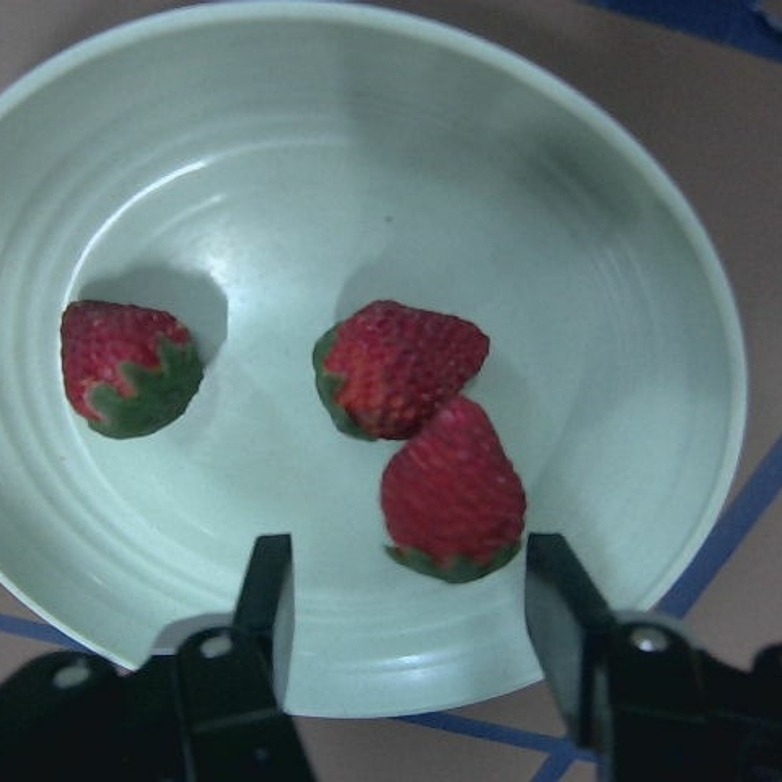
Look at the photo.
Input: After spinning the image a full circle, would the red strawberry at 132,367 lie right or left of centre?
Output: left
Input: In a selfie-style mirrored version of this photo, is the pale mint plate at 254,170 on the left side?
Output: no
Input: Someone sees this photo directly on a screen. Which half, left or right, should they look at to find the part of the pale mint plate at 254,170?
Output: left
